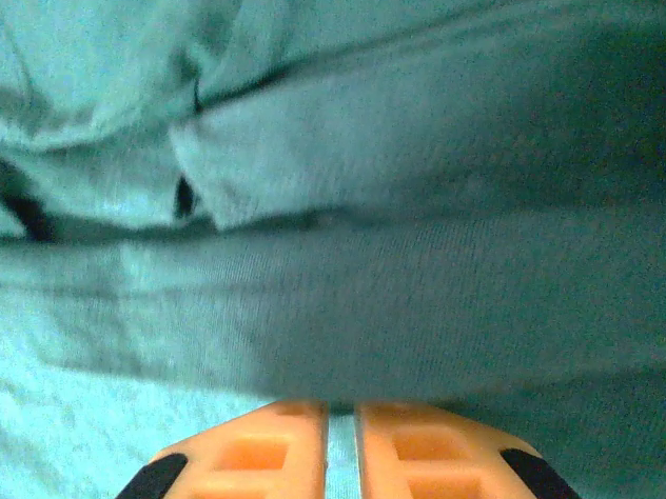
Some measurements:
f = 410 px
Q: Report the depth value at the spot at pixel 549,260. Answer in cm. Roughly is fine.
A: I'd estimate 7cm.
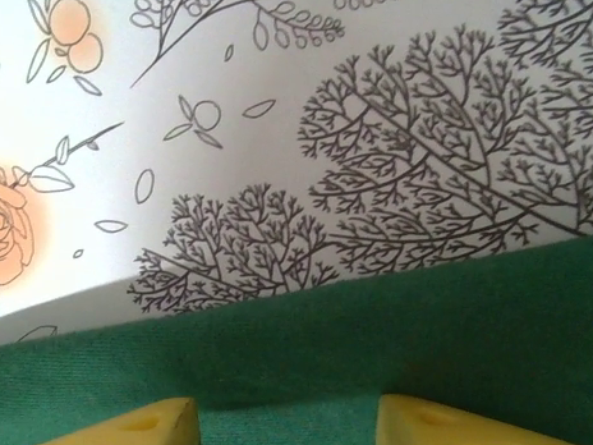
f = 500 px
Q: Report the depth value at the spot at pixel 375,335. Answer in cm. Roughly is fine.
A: I'd estimate 9cm.
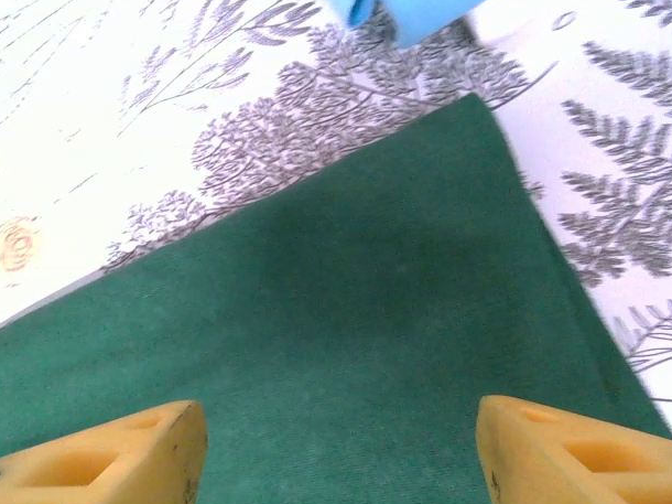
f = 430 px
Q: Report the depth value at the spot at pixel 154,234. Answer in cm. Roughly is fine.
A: I'd estimate 15cm.
